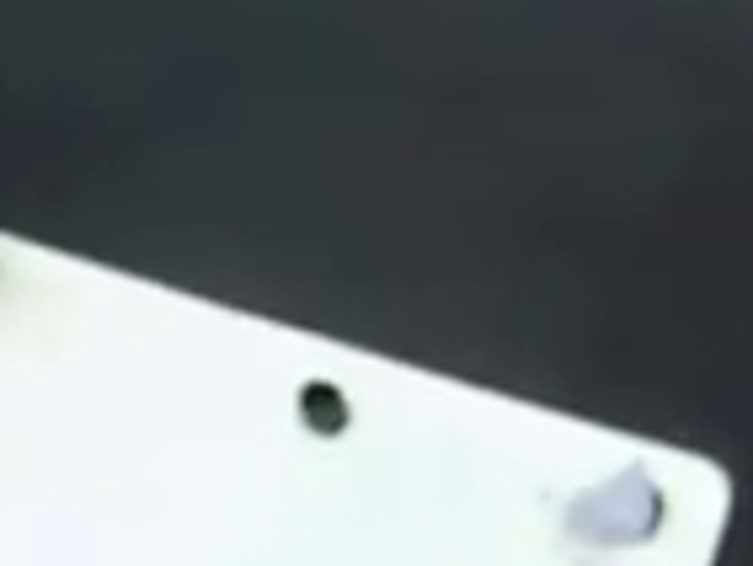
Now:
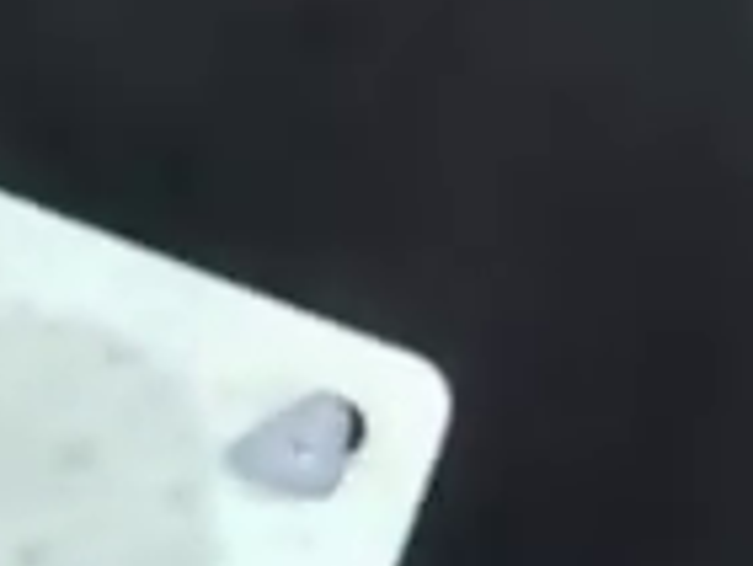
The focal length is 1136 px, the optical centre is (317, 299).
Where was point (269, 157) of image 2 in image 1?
[581, 323]
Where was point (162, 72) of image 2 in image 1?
[496, 266]
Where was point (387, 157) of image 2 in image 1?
[670, 317]
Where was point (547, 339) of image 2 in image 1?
out of view
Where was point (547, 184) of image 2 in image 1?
out of view
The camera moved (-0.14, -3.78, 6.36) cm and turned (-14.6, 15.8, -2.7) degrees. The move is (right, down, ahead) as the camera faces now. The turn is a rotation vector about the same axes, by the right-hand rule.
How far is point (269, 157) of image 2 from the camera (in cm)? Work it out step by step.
Match in image 1: (581, 323)
Lens distortion: small
Corrected for the turn = (581, 323) rotated by (14.6, -15.8, 2.7) degrees = (270, 35)
Shift in y = 35 - 157 = -122 px
Pixels from centre = 35 - 299 = -264 px
Depth = (focal length × move down - pixels from centre × move ahead) / shift = (1136 × (-3.78) - (-264) × 6.36) / (-122) = (-4294.08 - (-1679.04)) / (-122) = -2615.04 / (-122) = 21.4 cm
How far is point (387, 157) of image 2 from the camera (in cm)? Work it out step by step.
Match in image 1: (670, 317)
Lens distortion: too large to triangulate
Depth by eye ≈ 22.2 cm
